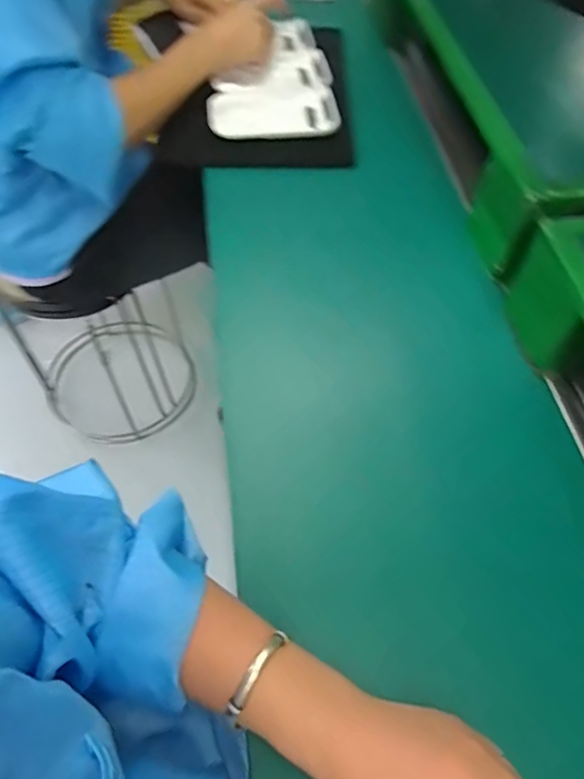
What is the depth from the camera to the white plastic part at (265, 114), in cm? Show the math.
Opposite edges: (207, 118), (339, 111)
Real span across the line of sight ≈ 17.3 cm
Span in the image = √((339 - 207)² + (118 - 111)²) = 132 px
Focal length ≈ 530 px
Depth = focal length × real span / span in the image = 530 × 17.3 / 132 = 69.5 cm
